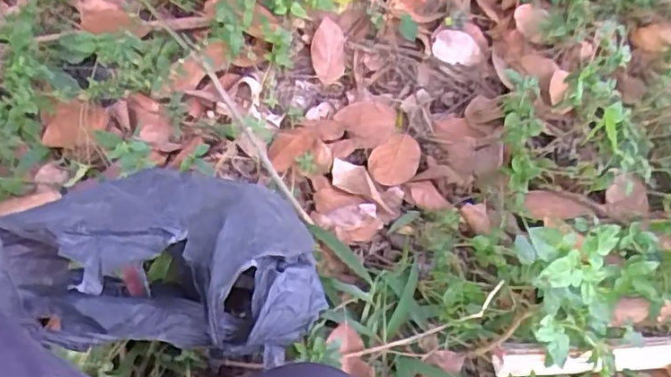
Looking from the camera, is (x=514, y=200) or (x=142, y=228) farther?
(x=514, y=200)

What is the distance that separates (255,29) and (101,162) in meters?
0.272

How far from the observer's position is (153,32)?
0.883 meters

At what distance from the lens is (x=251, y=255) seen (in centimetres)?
51.1

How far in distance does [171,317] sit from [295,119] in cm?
42.1

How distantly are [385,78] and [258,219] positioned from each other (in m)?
0.489

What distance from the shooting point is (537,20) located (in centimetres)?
98.9

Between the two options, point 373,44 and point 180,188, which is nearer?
point 180,188

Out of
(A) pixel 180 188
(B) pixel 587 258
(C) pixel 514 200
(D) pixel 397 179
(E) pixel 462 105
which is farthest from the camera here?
(E) pixel 462 105

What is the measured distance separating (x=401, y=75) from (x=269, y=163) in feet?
0.958

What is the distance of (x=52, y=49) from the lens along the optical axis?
87.3 centimetres

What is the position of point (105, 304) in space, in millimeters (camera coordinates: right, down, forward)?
(-197, 100, 523)

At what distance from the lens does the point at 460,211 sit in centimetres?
75.3

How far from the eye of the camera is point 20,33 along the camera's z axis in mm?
817

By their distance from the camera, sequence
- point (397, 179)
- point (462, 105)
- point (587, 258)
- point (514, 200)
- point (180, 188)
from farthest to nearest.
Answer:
point (462, 105) > point (397, 179) > point (514, 200) > point (180, 188) > point (587, 258)

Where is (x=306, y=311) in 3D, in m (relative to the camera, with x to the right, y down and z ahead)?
(-0.025, 0.107, 0.524)

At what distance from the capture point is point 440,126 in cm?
90.2

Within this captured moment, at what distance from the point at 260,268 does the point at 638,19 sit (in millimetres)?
908

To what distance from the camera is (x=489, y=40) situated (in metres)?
1.026

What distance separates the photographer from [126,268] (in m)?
0.597

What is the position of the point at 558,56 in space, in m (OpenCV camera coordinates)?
(0.376, -0.223, 1.008)

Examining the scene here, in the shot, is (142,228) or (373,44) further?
(373,44)

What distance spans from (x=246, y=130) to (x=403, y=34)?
1.003ft
